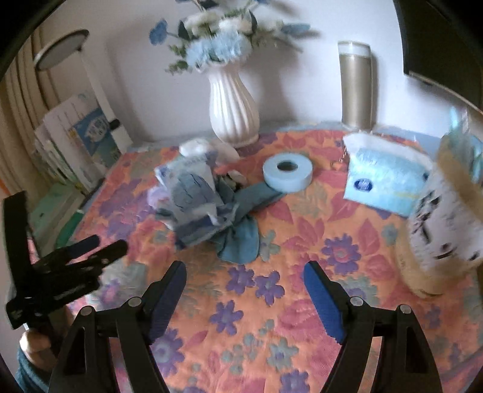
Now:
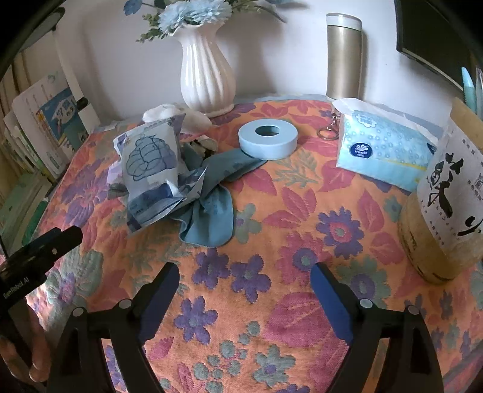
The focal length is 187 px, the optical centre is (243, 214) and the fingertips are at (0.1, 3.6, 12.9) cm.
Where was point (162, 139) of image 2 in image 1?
[202, 176]
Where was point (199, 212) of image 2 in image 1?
[231, 236]
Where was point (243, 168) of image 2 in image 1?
[267, 200]
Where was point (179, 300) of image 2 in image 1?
[214, 302]
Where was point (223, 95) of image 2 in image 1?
[248, 127]
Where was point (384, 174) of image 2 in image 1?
[385, 203]
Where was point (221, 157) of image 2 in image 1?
[249, 190]
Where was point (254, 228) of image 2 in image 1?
[274, 250]
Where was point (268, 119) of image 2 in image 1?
[288, 153]
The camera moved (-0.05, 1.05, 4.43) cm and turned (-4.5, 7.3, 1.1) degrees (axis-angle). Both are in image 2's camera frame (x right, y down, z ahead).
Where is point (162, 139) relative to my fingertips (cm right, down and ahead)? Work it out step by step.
Same point in image 1: (202, 176)
Lens distortion: too large to triangulate
Depth by eye ≈ 13.9 cm
Right of the camera ≈ -6.9 cm
Down from the camera ≈ -6.4 cm
Offset = (right, down, depth) - fingertips = (-6.9, -6.4, 13.9) - (0.1, 3.6, 12.9) = (-7.0, -10.0, 1.0) cm
Between the fingers? no
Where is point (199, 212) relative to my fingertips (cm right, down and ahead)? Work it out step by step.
Same point in image 1: (231, 236)
Lens distortion: small
Corrected for the turn = (231, 236) rotated by (4.5, -7.3, -1.1) degrees = (207, 222)
Parallax in y = 222 - 212 = 10 px
Pixels from centre = 222 - 214 = 8 px
Depth = (focal length · move down - pixels from centre · move ahead) / parallax = (187 · 1.05 - 8 · 4.43) / 10 = (196.35 - 35.44) / 10 = 160.91 / 10 = 16.1 cm
Right of the camera = (x - centre x) · depth / focal length = (199 - 243) · 16.1 / 187 = -3.8 cm
Down from the camera = (y - centre y) · depth / focal length = (212 - 214) · 16.1 / 187 = -0.2 cm
Offset = (right, down, depth) - fingertips = (-3.8, -0.2, 16.1) - (0.1, 3.6, 12.9) = (-3.9, -3.8, 3.2) cm
Between the fingers? no
